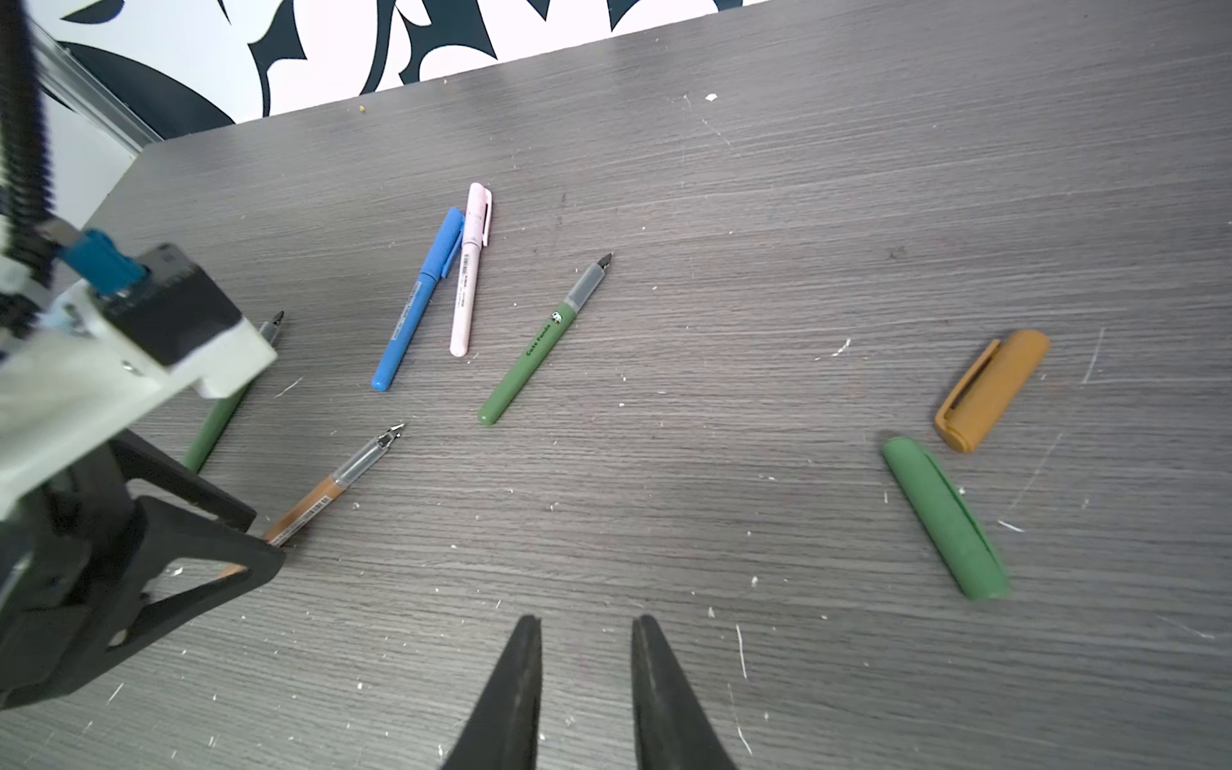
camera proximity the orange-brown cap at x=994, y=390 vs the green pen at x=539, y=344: orange-brown cap
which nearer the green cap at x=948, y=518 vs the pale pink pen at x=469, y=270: green cap
